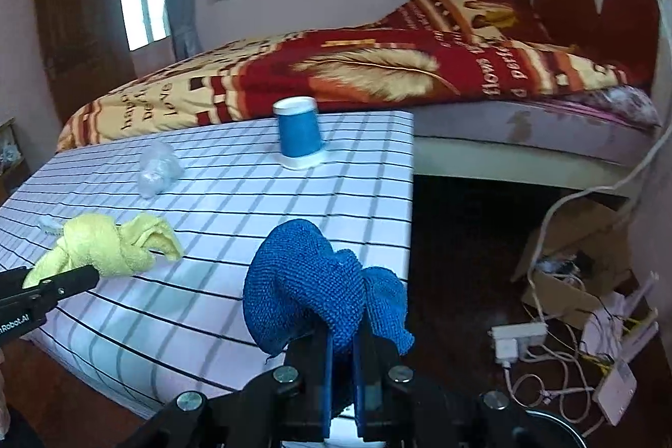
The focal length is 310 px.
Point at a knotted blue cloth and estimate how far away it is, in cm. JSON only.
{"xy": [304, 279], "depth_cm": 10.9}
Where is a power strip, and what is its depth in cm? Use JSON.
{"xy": [519, 334], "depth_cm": 57.7}
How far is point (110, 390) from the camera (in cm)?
22.8
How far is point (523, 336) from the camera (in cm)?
57.2
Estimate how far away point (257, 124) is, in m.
0.585
